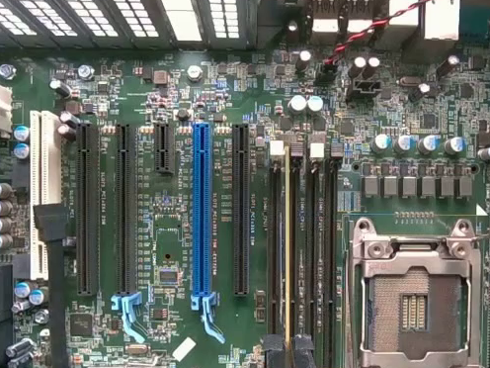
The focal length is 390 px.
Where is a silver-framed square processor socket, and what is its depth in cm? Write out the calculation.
Position in the image: (415, 301)
Opposite edges: (355, 308), (480, 310)
Span in pixels = sqrt((480 - 355)^2 + (310 - 308)^2) = 125 px
Real span ≈ 7.1 cm
Distance = focal length * real span / span in pixels = 390 * 7.1 / 125 = 22.2 cm
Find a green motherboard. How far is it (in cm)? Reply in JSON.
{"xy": [167, 115], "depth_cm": 21.2}
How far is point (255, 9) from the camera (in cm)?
17.7
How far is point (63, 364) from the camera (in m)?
0.206
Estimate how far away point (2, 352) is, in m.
0.202
